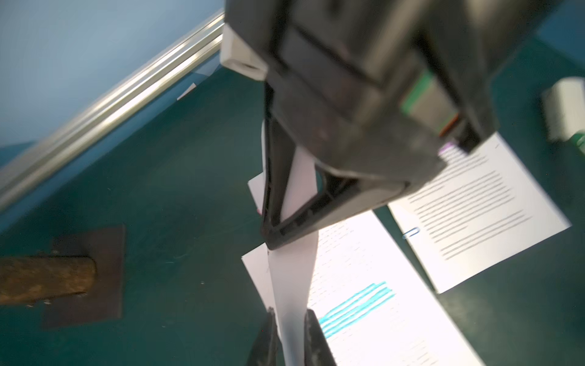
(1) Check which is nearer my gripper tips — the blue paperclip or the document at <482, 212>.
1) the document
2) the blue paperclip
Solution: 2) the blue paperclip
